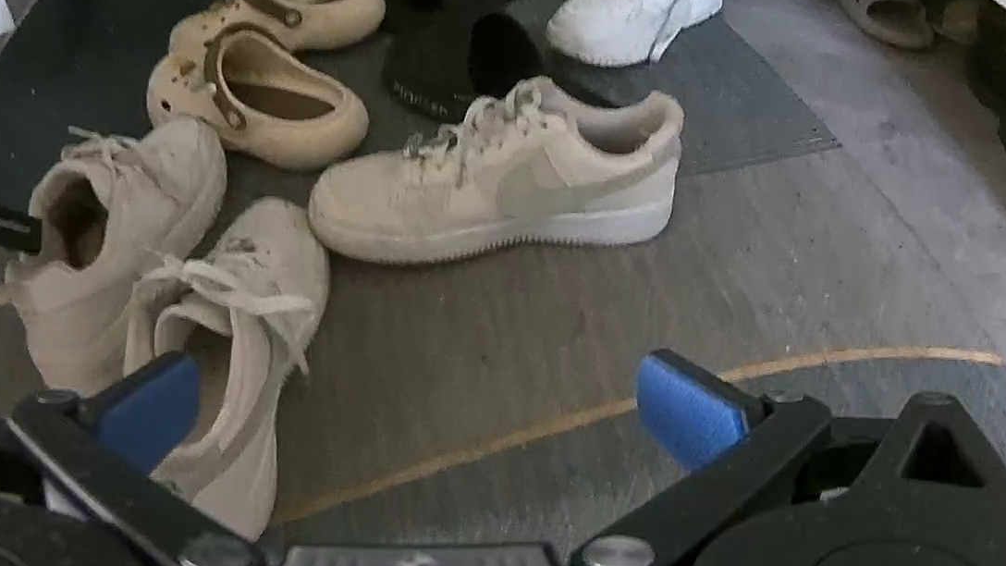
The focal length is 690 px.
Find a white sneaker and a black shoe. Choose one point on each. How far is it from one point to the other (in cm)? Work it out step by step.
White sneaker: pixel (533, 165), depth ≈ 42.2 cm
Black shoe: pixel (441, 68), depth ≈ 60.5 cm
Offset in the image plane ≈ 10.8 cm
Depth offset = 60.5 - 42.2 = 18.3 cm
Straight-line distance = √(offset in the image plane² + depth offset²) = √(10.8² + 18.3²) = 21.2 cm
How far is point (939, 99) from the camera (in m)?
0.58
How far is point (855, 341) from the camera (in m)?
0.39
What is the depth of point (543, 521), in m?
0.34
